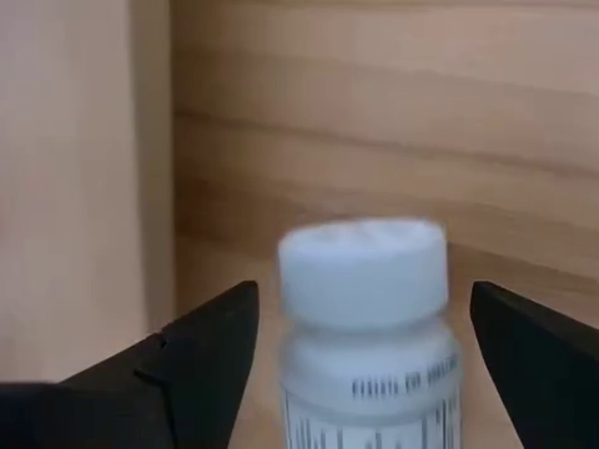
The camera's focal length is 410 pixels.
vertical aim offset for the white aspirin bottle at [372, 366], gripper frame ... down 0.8 centimetres
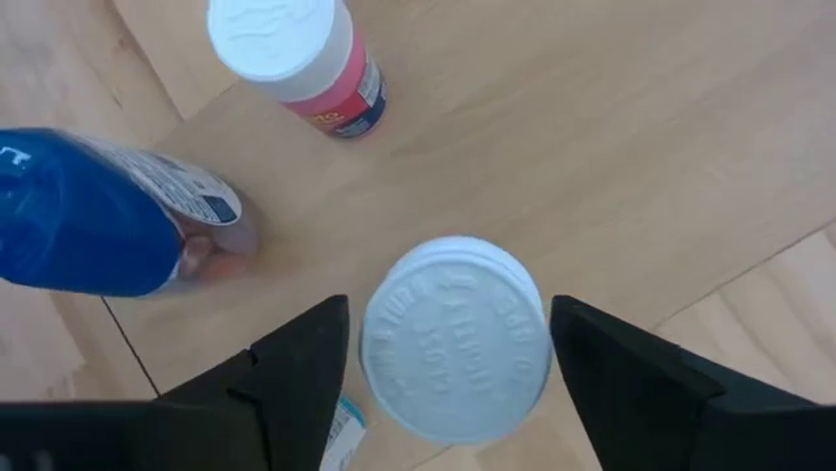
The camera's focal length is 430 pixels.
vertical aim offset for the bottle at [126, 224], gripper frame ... up 1.7 centimetres
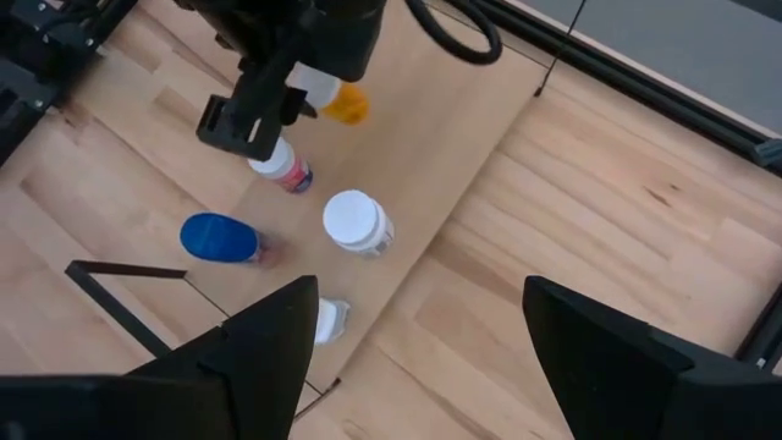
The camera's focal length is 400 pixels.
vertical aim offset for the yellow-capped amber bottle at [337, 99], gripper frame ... up 3.4 centimetres
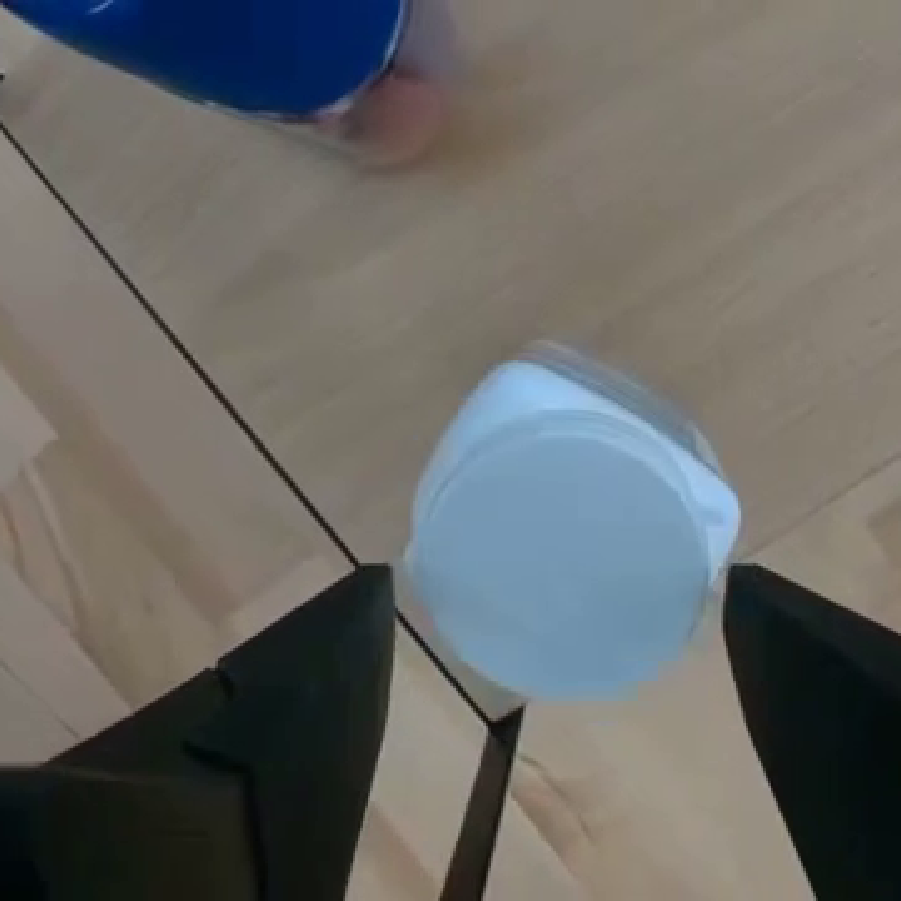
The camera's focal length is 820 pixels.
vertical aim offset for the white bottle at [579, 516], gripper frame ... up 1.1 centimetres
